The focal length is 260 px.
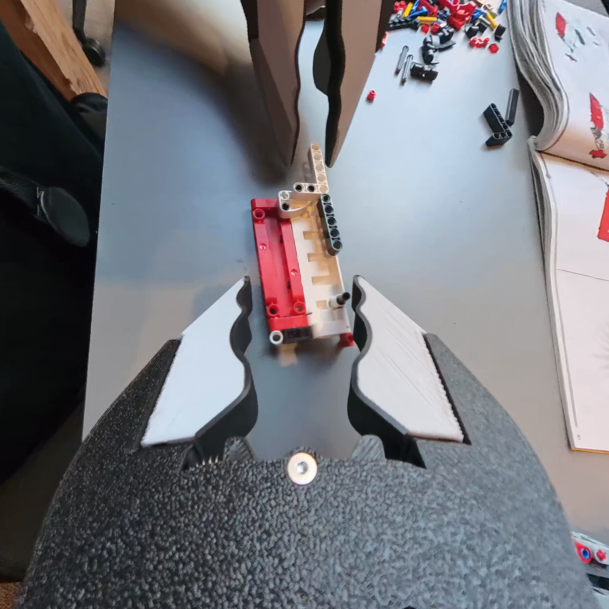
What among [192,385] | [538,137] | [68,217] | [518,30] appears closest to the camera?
[192,385]

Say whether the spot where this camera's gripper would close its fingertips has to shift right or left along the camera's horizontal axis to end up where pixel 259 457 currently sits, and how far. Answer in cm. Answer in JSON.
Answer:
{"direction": "left", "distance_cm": 2.4}

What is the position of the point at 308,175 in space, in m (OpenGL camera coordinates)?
(0.003, 0.096, -0.190)

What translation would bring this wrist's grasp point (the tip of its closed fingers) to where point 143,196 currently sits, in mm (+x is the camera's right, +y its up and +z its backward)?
(-102, 55, -10)

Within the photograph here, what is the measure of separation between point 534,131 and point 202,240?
33.3 centimetres

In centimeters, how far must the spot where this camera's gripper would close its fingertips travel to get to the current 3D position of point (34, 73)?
21.2

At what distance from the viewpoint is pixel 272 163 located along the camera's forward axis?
0.614 ft

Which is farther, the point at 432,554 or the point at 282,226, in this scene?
the point at 282,226

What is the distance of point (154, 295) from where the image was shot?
0.15 meters

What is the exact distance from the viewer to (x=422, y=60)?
248 mm

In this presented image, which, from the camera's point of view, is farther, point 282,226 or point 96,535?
point 282,226

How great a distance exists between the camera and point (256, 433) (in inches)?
5.56

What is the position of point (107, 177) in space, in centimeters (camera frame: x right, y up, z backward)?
(-12.4, 8.0, -16.1)

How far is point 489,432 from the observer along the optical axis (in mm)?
62

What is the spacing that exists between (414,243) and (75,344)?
24.4 centimetres

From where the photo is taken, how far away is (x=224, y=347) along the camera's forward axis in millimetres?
87

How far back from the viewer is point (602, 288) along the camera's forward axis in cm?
21.3

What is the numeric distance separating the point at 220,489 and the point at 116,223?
168 millimetres

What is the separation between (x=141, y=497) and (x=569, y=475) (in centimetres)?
25.2

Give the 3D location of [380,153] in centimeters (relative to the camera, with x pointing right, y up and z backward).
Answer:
(6.2, 12.3, -20.9)

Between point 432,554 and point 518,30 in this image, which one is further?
point 518,30

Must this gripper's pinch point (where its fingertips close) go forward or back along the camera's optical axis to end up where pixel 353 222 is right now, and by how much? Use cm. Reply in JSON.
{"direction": "forward", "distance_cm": 3.5}

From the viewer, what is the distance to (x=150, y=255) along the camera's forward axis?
0.506ft

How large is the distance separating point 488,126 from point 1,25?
361 mm

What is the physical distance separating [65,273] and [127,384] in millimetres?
82

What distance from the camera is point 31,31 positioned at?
0.58 metres

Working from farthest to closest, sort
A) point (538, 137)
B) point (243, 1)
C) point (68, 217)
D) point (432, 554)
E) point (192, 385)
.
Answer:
point (538, 137) > point (68, 217) > point (243, 1) > point (192, 385) > point (432, 554)
